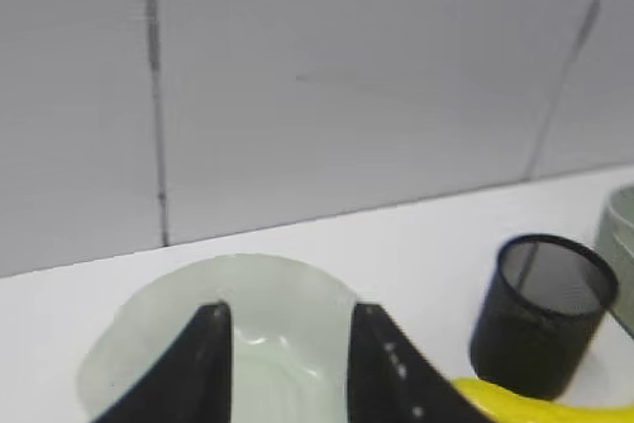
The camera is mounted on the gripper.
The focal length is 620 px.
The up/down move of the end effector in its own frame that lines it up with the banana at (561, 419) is 220 millimeters down.
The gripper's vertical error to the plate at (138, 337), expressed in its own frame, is 196 millimeters down.
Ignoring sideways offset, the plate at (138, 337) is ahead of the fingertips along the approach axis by 287 millimeters.
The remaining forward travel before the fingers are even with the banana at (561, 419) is 232 millimeters.
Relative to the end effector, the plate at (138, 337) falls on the left.
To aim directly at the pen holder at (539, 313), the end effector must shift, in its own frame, down.
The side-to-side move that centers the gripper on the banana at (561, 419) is 184 millimeters to the right.
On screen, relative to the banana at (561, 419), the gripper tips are higher.
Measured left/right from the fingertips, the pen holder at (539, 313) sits 171 millimeters to the right.
